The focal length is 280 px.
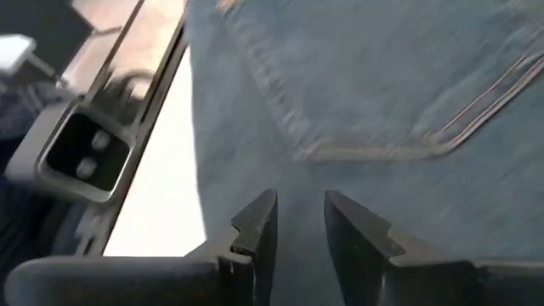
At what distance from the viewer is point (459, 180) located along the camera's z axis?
0.12 metres

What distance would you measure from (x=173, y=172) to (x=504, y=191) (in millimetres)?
171

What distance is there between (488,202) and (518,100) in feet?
0.18

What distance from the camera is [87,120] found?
6.21 inches

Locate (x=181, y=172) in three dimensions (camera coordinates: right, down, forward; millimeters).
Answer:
(-57, 11, 173)

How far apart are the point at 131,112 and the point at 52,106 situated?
0.05 meters

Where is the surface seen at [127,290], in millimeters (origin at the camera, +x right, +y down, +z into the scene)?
(-19, 17, 35)

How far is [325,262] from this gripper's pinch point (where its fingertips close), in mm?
34

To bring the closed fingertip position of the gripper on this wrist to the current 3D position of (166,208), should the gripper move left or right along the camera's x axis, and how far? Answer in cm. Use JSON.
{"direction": "left", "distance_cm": 7.3}

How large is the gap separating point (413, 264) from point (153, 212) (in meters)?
0.15

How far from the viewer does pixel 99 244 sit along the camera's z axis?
6.31 inches

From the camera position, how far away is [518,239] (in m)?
0.11

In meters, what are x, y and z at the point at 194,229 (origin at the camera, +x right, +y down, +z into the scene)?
(-0.043, 0.041, 0.150)

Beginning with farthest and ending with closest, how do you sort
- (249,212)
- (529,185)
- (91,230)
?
(91,230)
(529,185)
(249,212)

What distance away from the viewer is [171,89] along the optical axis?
8.58 inches

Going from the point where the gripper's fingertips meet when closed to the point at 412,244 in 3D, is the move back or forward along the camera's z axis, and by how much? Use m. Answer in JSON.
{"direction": "back", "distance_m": 0.045}

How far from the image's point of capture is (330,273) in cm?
11.9

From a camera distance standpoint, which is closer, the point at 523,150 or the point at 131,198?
the point at 523,150

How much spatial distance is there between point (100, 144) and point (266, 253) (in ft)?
0.46

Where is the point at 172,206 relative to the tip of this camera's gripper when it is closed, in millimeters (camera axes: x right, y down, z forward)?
(-69, 12, 53)

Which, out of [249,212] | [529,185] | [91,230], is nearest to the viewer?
[249,212]

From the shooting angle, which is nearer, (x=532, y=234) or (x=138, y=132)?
(x=532, y=234)

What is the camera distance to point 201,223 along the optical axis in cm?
15.0

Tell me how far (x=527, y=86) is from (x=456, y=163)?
55 mm

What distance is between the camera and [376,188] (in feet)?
0.43

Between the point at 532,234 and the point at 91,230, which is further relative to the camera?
the point at 91,230

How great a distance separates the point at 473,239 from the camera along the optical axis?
11.0 centimetres
